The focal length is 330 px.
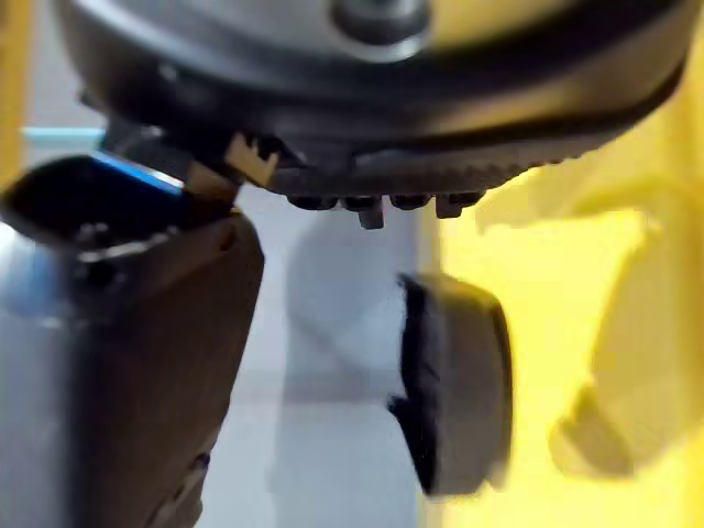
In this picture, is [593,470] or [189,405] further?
[593,470]

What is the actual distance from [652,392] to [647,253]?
1.58 inches

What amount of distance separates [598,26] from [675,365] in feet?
0.294

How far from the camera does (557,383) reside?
138 millimetres

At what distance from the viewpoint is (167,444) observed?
0.070 meters

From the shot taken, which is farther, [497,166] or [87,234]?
[497,166]

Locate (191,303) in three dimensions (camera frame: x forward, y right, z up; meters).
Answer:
(0.062, -0.031, -0.007)

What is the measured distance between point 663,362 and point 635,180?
54mm

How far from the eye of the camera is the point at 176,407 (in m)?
0.068

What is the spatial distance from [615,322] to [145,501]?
138 millimetres

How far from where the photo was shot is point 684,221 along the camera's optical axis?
87 millimetres

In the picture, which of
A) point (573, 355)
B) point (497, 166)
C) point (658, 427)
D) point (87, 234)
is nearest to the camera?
point (87, 234)

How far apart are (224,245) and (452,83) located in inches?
1.98

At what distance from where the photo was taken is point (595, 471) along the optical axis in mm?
116

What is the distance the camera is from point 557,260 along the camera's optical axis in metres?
0.140

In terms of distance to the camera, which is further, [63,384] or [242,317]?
[242,317]

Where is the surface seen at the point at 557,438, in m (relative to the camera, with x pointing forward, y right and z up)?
(0.137, 0.082, -0.071)

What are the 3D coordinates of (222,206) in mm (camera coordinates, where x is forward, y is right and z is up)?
(64, -26, 12)

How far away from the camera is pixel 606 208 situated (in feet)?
0.371

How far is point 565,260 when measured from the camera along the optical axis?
134 mm

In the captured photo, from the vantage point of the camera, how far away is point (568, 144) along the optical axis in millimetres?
61

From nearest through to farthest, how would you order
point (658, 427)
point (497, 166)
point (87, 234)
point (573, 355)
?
1. point (87, 234)
2. point (497, 166)
3. point (658, 427)
4. point (573, 355)

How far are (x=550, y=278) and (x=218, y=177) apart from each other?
0.139 m
